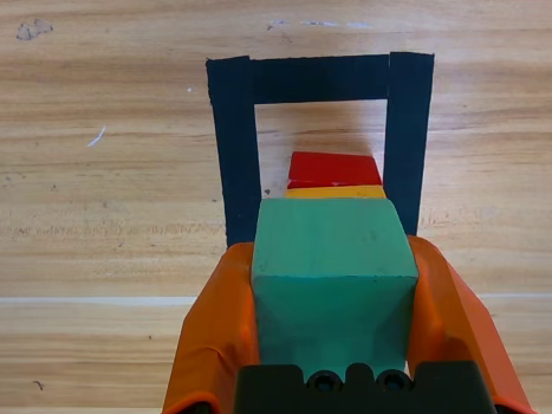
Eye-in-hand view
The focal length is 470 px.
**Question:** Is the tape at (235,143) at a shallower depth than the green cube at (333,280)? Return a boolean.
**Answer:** False

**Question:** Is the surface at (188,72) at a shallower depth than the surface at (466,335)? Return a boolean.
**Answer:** False

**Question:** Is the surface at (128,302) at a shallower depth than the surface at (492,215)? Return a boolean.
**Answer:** False

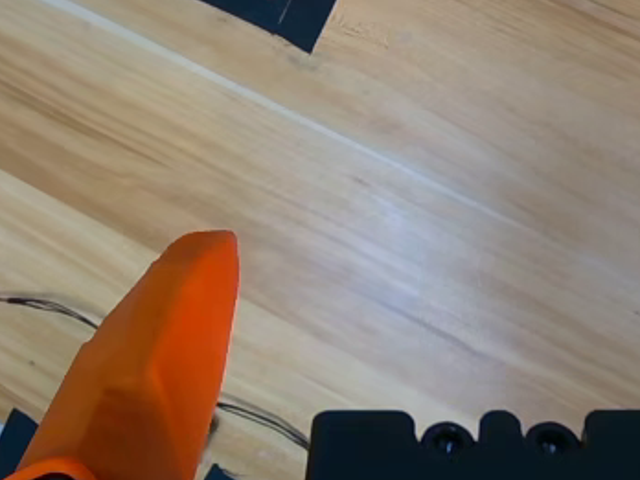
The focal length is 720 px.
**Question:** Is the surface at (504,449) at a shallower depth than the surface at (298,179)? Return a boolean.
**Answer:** True

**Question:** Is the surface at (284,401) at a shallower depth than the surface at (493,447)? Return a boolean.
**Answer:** False

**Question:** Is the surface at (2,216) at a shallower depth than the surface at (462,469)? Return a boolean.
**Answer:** False

